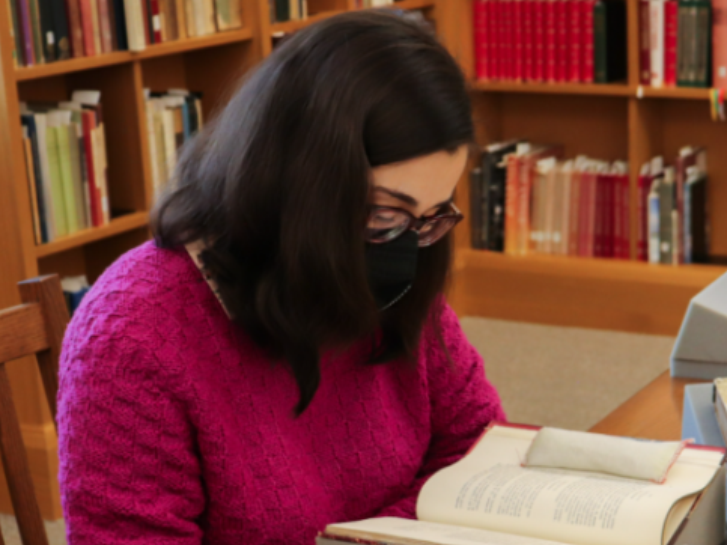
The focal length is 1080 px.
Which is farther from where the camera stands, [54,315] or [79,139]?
[79,139]

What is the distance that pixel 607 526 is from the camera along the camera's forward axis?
806 millimetres

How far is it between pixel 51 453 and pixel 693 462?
1833mm

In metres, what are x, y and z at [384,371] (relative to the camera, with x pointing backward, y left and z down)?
(-1.20, -0.02, 0.11)

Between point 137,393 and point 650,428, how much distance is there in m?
0.60

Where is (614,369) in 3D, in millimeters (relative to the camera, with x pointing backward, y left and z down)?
(-3188, -746, 288)

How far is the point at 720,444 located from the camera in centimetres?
102

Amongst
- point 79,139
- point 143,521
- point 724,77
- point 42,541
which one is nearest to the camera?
point 143,521

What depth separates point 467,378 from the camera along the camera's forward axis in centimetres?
126

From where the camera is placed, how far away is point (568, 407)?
2.91 meters

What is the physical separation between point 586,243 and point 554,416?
0.89 meters

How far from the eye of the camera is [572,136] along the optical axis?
3.74 m

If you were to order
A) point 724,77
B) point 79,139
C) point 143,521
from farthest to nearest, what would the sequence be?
point 724,77 → point 79,139 → point 143,521

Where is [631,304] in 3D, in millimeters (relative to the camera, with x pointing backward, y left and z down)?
(-3463, -863, 104)

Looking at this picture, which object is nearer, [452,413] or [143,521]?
[143,521]

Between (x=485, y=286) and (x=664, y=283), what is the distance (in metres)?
0.62

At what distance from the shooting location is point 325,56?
0.96 meters

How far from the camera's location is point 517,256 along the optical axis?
11.9 ft

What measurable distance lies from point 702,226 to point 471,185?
0.77 metres

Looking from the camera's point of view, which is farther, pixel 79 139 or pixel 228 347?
pixel 79 139

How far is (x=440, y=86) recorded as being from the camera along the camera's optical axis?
0.99 meters

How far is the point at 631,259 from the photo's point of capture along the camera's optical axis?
138 inches

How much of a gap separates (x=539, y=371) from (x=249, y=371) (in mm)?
2266
